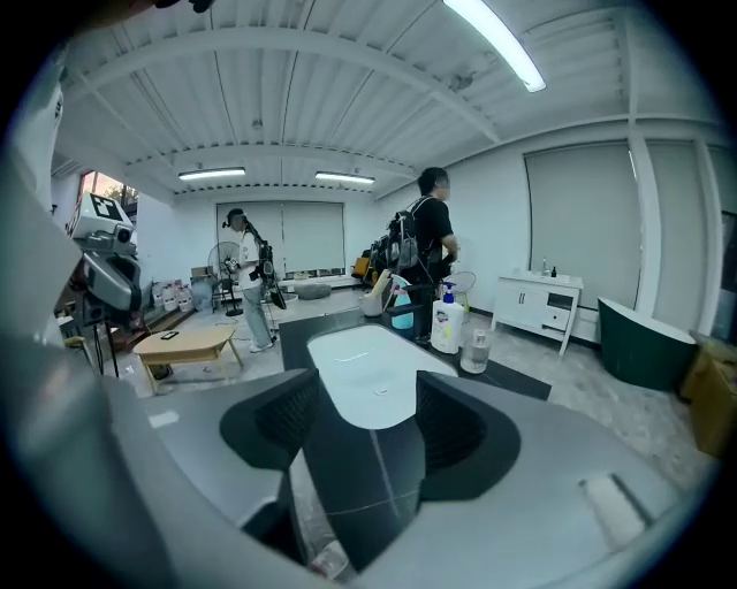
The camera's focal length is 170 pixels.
3D distance between the white pump bottle at pixel 448,322 and pixel 316,132 = 121.5 in
the white pump bottle at pixel 448,322 distance from viewpoint = 17.6 in
closer to viewer pixel 403,312 vs pixel 321,169 = pixel 403,312
farther from viewpoint pixel 316,132 vs pixel 297,160 = pixel 297,160
depth of pixel 323,383 = 14.5 in
pixel 241,215 camera range = 61.3 in
